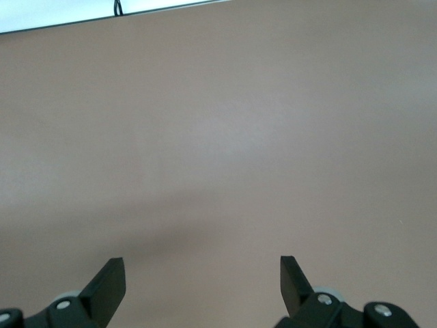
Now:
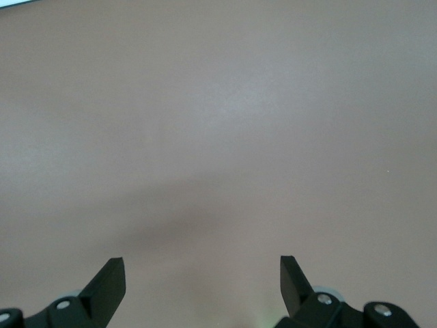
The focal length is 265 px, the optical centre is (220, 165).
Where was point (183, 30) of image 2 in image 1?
[191, 65]
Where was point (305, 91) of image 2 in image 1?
[316, 133]
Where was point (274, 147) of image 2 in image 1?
[283, 192]
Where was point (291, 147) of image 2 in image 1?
[301, 193]
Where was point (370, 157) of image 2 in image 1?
[383, 205]
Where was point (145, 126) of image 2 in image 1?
[144, 164]
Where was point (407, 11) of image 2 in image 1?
[418, 60]
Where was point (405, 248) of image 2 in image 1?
[423, 307]
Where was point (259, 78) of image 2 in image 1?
[269, 118]
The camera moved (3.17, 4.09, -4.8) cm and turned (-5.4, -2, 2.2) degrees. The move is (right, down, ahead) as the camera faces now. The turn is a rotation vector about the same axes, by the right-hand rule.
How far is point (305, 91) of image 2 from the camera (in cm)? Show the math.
In image 1: (316, 133)
Lens distortion: small
With the camera's turn undone = (316, 133) rotated by (5.4, 2, -2.2) degrees = (326, 103)
Parallax in x = 326 − 305 = 21 px
Pixels from centre = 326 − 220 = 106 px
Depth = (focal length × move right − pixels from centre × move ahead) ÷ parallax = (265 × 3.17 − 106 × (-4.8)) ÷ 21 = (840.05 − (-508.8)) ÷ 21 = 1348.85 ÷ 21 = 64.2 cm
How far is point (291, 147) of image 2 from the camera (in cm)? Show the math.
In image 1: (301, 193)
Lens distortion: small
With the camera's turn undone = (301, 193) rotated by (5.4, 2, -2.2) degrees = (311, 165)
Parallax in x = 311 − 291 = 20 px
Pixels from centre = 311 − 220 = 91 px
Depth = (focal length × move right − pixels from centre × move ahead) ÷ parallax = (265 × 3.17 − 91 × (-4.8)) ÷ 20 = (840.05 − (-436.8)) ÷ 20 = 1276.85 ÷ 20 = 63.8 cm
